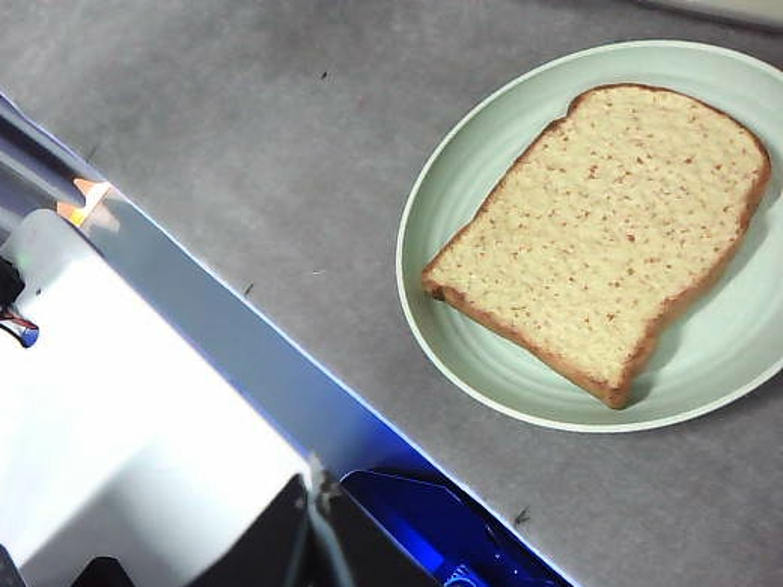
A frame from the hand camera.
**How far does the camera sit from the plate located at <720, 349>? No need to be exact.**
The camera is 0.30 m from the plate located at <720, 349>.

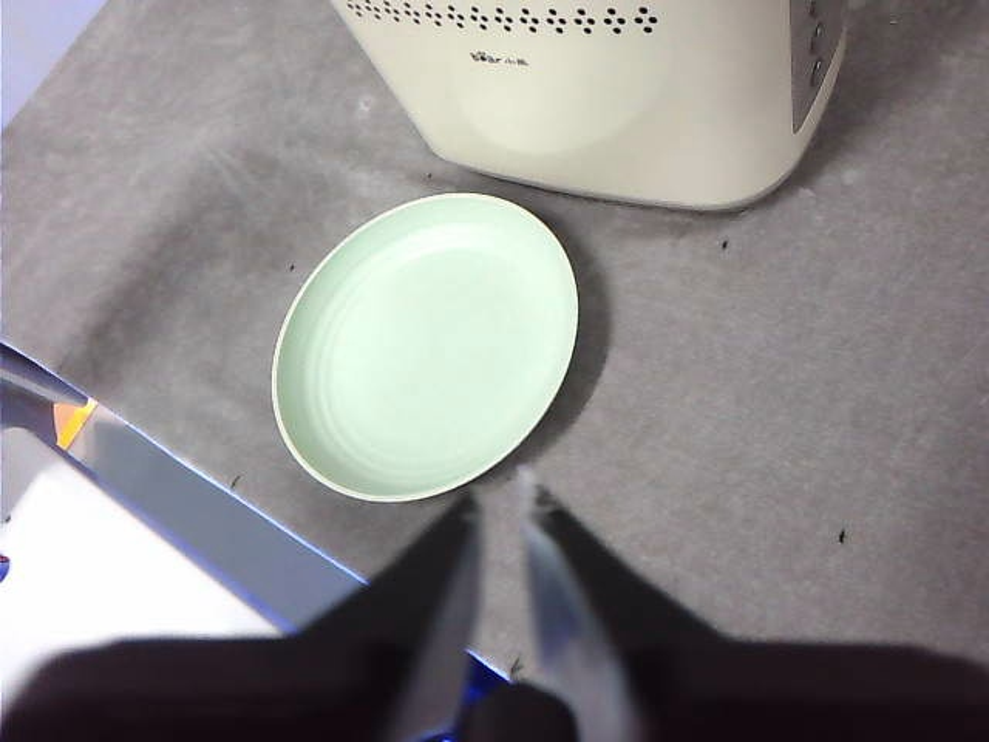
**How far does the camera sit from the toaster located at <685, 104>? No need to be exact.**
The camera is 0.32 m from the toaster located at <685, 104>.

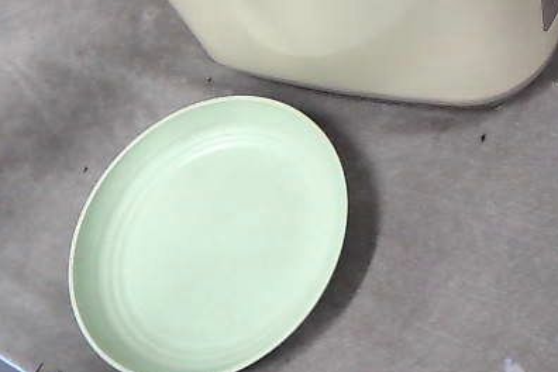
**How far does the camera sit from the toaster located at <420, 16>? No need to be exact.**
The camera is 0.32 m from the toaster located at <420, 16>.

